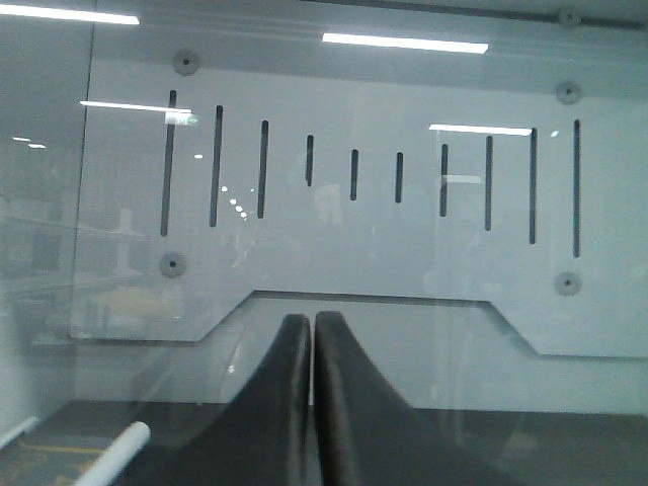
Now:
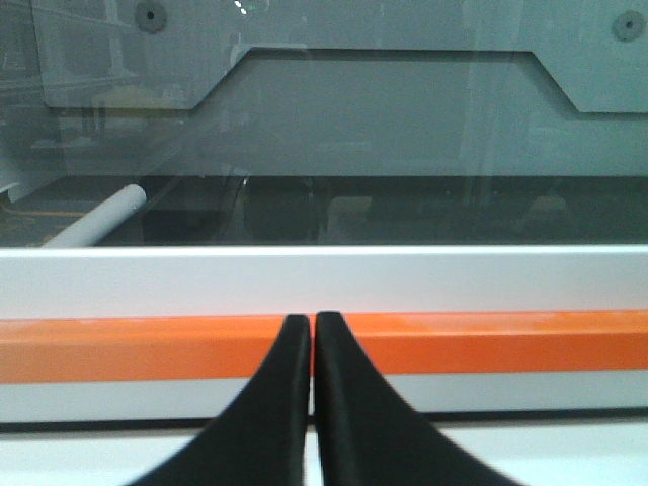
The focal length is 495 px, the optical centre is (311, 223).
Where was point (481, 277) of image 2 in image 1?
out of view
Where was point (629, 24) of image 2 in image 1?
[567, 283]
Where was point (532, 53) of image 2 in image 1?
[488, 302]
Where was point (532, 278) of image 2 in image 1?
out of view
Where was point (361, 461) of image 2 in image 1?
on the gripper
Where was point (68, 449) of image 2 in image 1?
out of view
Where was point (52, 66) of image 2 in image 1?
[82, 302]
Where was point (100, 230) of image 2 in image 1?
[109, 472]
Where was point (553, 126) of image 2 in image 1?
[515, 365]
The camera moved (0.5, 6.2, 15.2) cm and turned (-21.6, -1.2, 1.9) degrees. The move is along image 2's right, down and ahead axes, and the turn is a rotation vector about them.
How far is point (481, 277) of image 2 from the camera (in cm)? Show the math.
Same point in image 1: out of view, so can't triangulate
Depth by eye ≈ 26.0 cm
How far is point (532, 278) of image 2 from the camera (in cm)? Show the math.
Same point in image 1: out of view, so can't triangulate
Depth by eye ≈ 26.2 cm
